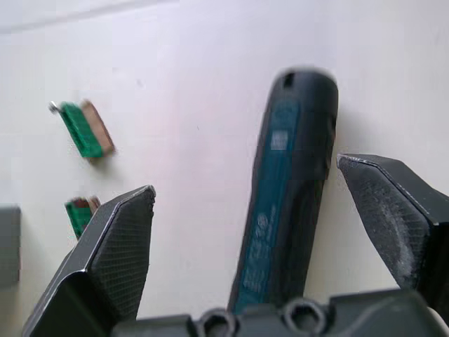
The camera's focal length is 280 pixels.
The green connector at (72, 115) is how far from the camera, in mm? approx. 185 mm
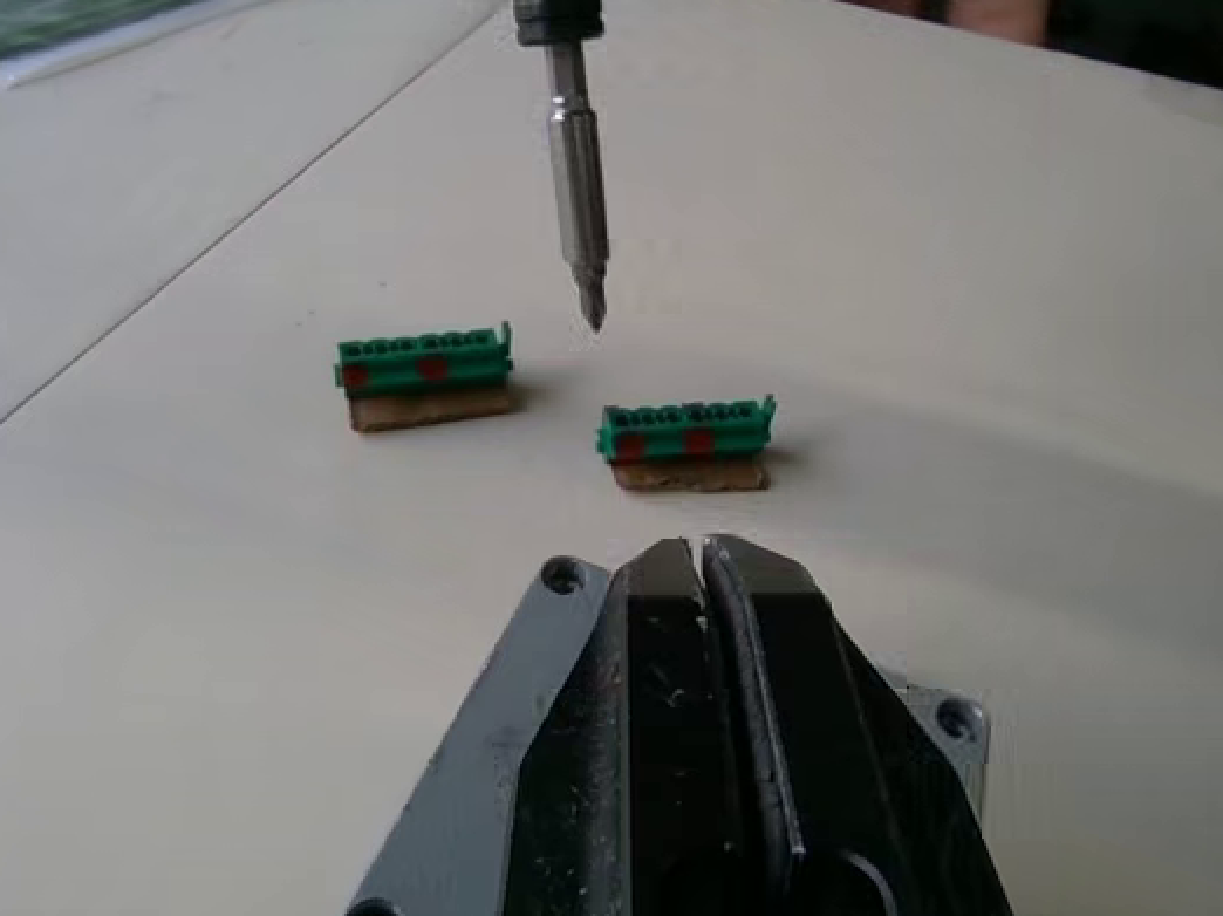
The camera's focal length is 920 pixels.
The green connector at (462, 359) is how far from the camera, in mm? approx. 245 mm
